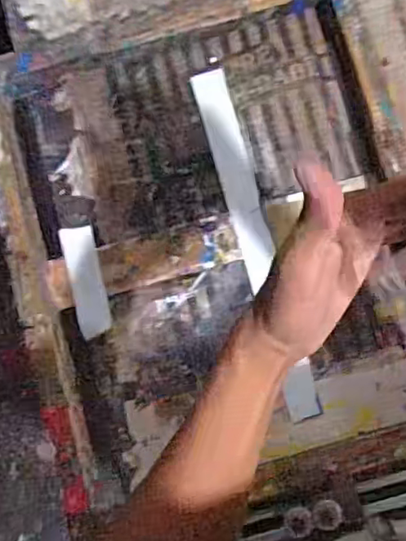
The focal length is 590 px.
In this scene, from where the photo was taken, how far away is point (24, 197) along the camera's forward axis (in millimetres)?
708

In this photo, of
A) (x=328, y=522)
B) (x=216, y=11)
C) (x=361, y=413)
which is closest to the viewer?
(x=328, y=522)

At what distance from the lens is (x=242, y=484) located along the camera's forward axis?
358 mm

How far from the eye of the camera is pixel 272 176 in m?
0.700

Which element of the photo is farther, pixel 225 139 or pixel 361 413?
pixel 225 139

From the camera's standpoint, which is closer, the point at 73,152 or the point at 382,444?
the point at 382,444

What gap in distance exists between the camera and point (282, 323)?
337 mm

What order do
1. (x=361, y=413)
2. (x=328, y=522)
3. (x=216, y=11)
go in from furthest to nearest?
(x=216, y=11) → (x=361, y=413) → (x=328, y=522)

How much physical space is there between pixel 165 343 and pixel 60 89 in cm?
33.4

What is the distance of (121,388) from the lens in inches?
26.59

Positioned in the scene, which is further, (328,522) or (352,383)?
(352,383)

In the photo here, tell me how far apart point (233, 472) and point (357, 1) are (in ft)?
1.897

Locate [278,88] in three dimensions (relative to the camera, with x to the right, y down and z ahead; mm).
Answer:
(92, -216, 718)

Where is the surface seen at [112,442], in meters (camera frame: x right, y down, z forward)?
(-0.101, 0.193, 0.659)

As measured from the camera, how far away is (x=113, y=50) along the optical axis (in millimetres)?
718

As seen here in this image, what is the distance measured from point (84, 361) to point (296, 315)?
418 mm

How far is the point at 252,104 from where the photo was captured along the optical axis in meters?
0.717

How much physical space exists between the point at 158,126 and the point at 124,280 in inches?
7.50

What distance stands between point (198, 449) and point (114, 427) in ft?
1.089

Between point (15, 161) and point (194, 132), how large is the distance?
0.208 meters

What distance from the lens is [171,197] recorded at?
28.13 inches

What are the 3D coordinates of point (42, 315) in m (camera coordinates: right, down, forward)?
(-0.174, 0.050, 0.661)

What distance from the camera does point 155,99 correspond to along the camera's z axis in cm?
73.8
